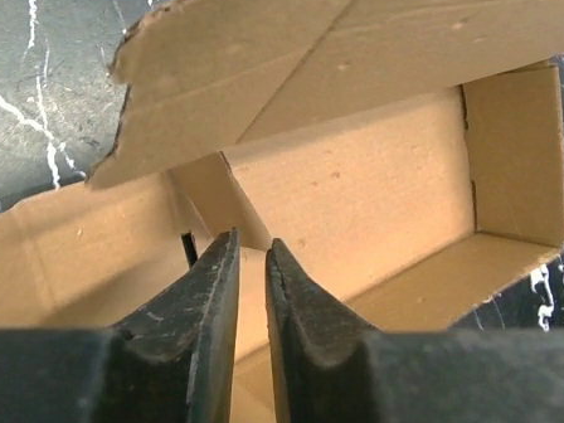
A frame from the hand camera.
Q: Of pixel (321, 76) and pixel (398, 345), which sits deeper in the scene?
A. pixel (398, 345) B. pixel (321, 76)
A: B.
Q: Work out how far pixel (54, 45) is from the camera's viewpoint.
A. 17 cm B. 9 cm
A: A.
Q: From where this photo was taken, how far away is pixel (394, 224)?
A. 9 cm B. 25 cm C. 43 cm D. 15 cm
A: B.
Q: Estimate the camera's range to pixel (445, 142).
A. 40 cm B. 18 cm C. 27 cm
A: C.
Q: Does pixel (193, 353) lie beyond 4 cm of the camera?
A. Yes B. No
A: A.
Q: Range to pixel (467, 256)?
A. 26 cm B. 12 cm
A: A.
Q: how far apart pixel (445, 142) and pixel (398, 345)
A. 25 cm B. 50 cm C. 13 cm
A: A.
